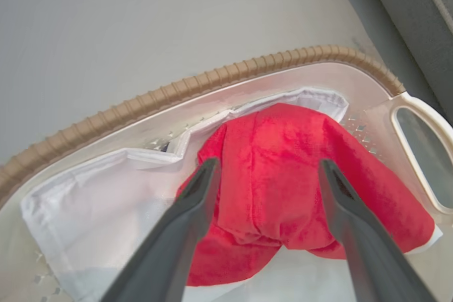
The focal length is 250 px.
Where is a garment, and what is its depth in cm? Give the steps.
Position in the image: (269, 146)
Edge pixels: (285, 104), (310, 252)
Size in pixels = √((310 − 285)² + (252 − 104)²) = 150 px
Actual size ≈ 11.5 cm
Depth = focal length × actual size ÷ size in pixels = 250 × 11.5 ÷ 150 = 19.2 cm
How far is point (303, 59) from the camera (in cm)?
17.3
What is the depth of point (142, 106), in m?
0.131
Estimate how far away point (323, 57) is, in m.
0.179
